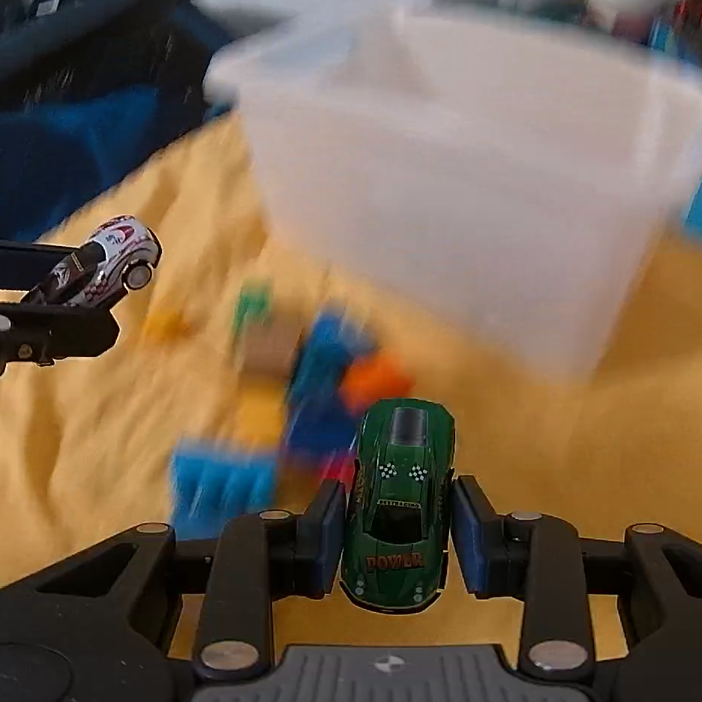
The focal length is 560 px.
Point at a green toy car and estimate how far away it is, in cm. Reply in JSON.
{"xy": [400, 495], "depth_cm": 13.6}
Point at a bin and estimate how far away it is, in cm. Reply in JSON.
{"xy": [479, 187], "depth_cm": 23.9}
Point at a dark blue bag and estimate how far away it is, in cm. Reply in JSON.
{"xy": [52, 105], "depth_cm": 59.0}
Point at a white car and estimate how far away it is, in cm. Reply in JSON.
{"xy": [108, 262], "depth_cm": 17.3}
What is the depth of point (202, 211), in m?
0.391
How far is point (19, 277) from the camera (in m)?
0.169
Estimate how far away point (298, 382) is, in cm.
28.6
